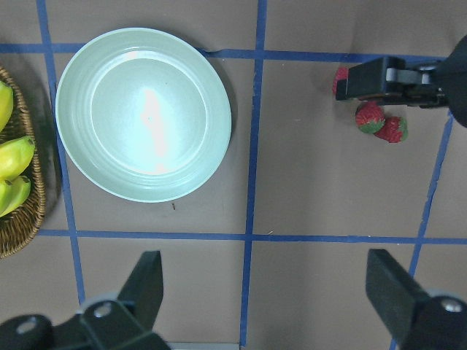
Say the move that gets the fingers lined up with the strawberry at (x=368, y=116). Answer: 13.0 centimeters right / 5.5 centimeters up
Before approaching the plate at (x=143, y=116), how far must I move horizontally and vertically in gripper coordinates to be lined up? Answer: 13.0 centimeters left / 5.5 centimeters up
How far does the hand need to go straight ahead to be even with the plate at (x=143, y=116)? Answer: about 25.6 centimeters
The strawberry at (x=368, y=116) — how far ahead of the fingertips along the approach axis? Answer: about 24.7 centimeters
